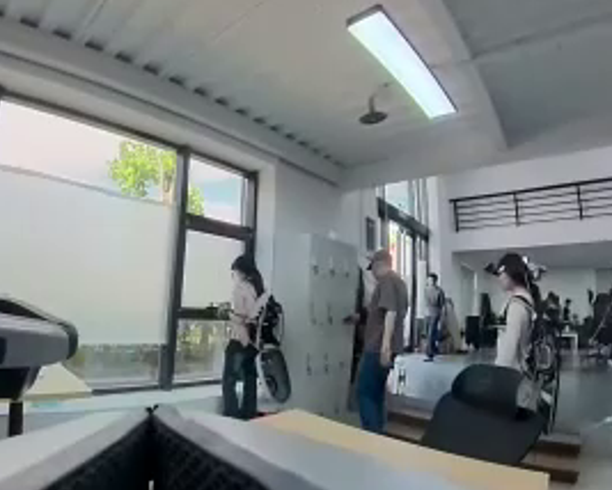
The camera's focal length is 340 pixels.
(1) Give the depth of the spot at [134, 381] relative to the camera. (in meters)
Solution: 2.474 m.
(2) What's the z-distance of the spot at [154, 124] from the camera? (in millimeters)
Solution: 2466 mm.
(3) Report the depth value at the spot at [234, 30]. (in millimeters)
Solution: 1982 mm.
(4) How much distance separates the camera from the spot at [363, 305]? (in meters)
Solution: 4.205 m.
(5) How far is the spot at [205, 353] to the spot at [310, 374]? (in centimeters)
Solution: 97.0 cm.
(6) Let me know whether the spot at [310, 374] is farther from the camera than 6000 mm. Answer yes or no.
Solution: No.
